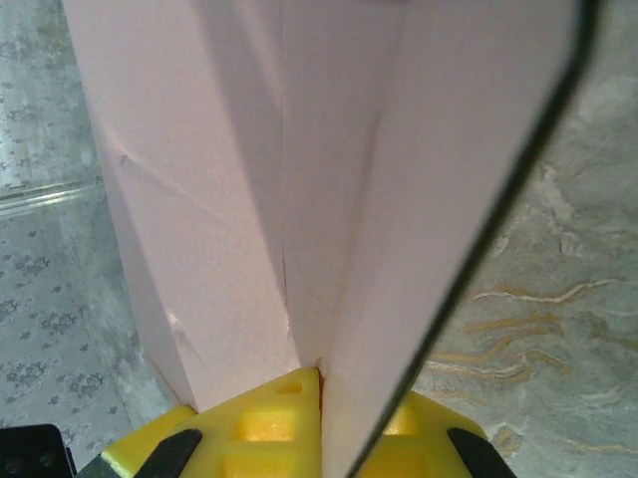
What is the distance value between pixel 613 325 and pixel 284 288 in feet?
0.31

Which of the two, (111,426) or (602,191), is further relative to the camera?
(111,426)

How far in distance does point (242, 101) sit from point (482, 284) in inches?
3.56

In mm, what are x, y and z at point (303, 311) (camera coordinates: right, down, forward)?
(-6, 24, 132)

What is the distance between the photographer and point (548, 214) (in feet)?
0.24

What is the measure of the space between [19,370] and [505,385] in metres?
0.74

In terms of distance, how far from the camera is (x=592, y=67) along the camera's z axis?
2.42 inches

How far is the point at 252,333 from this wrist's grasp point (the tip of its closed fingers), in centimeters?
7.7

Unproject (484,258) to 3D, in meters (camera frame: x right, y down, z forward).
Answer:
(0.036, 0.004, 0.086)

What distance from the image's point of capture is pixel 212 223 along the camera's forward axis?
163 millimetres

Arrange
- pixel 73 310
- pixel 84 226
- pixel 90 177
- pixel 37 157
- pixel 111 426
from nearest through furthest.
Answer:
1. pixel 90 177
2. pixel 84 226
3. pixel 37 157
4. pixel 111 426
5. pixel 73 310

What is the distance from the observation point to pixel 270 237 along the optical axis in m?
0.13

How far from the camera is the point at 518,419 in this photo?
0.09 m

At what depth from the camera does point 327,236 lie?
0.11 meters

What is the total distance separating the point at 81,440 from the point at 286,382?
68.5 centimetres

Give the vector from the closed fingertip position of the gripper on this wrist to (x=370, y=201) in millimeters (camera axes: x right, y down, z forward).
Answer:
(11, -45, 3)

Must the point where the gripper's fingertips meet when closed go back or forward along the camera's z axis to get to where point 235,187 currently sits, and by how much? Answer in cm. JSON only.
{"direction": "forward", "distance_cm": 4.9}

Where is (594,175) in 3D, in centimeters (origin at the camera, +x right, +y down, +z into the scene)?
(4.7, -1.1, 6.6)

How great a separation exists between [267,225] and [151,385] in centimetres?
34.3

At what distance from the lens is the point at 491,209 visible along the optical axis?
0.263 feet

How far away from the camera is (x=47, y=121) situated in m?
0.36

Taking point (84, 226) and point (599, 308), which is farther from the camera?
point (84, 226)

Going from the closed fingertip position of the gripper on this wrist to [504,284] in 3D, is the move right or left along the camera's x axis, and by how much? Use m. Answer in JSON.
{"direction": "right", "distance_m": 0.039}

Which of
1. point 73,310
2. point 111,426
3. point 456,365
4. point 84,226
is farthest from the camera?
point 73,310

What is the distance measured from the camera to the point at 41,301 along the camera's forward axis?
2.148 feet

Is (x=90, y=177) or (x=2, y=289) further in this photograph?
(x=2, y=289)
